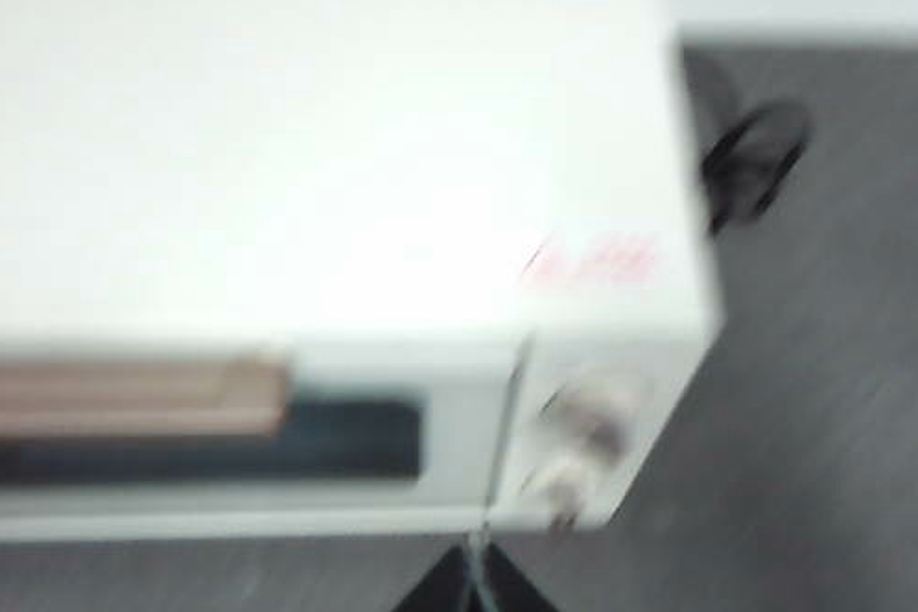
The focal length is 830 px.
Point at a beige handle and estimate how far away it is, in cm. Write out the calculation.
Position in the image: (78, 395)
Opposite edges: (81, 358), (81, 437)
Size in the image = 437 - 358 = 79 px
Physical size ≈ 2.6 cm
Depth = focal length * physical size / size in the image = 830 * 2.6 / 79 = 27.3 cm
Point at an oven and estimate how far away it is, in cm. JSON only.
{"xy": [277, 170], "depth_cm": 29.5}
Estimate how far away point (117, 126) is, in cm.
30.0
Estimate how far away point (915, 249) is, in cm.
56.9
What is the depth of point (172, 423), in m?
0.265
